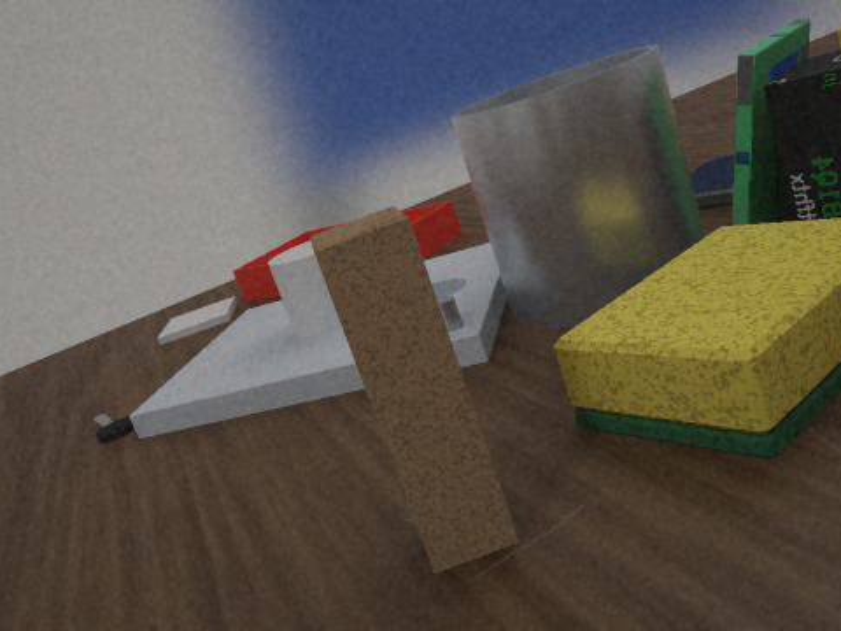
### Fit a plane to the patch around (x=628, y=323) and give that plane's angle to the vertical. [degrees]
90

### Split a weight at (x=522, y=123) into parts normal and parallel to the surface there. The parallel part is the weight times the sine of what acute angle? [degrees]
90

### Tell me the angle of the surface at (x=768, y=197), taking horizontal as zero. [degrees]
76

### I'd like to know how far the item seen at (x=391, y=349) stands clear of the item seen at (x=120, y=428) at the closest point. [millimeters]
215

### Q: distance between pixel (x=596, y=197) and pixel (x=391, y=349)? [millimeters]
151

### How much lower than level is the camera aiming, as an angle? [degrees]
16

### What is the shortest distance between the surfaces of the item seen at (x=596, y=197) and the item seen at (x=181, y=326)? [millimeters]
225

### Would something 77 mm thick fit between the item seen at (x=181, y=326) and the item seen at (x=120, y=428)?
yes

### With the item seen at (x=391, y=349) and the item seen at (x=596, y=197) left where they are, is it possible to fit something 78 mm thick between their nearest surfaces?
yes

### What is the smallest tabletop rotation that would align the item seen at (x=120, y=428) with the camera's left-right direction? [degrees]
44

